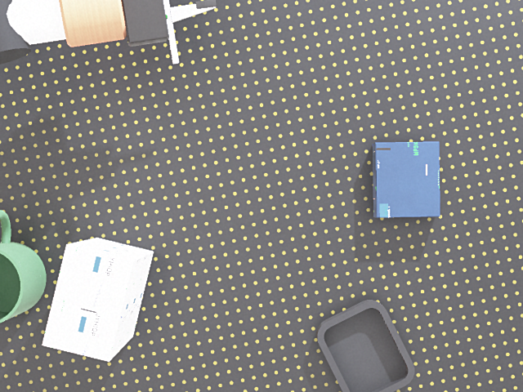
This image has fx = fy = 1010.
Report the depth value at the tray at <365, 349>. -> 114 centimeters.
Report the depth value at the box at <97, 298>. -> 96 centimeters.
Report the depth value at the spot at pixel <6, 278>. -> 114 centimeters.
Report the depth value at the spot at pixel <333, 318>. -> 113 centimeters.
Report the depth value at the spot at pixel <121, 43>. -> 114 centimeters.
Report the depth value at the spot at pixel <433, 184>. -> 111 centimeters.
